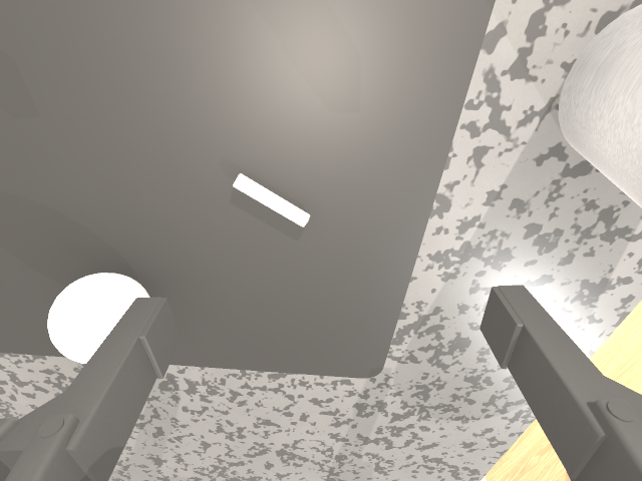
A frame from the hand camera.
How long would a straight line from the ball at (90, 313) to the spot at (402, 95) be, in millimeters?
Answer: The ball at (90, 313) and the spot at (402, 95) are 156 mm apart.
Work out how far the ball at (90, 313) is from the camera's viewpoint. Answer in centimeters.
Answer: The camera is separated from the ball at (90, 313) by 14.5 cm.
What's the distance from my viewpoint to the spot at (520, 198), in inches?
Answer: From the viewpoint of this photo, the spot at (520, 198) is 6.0 in away.
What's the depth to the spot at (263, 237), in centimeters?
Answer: The spot at (263, 237) is at a depth of 16.5 cm.
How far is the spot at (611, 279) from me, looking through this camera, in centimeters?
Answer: Measured from the camera, the spot at (611, 279) is 17.7 cm away.
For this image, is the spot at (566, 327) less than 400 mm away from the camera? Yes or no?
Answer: yes
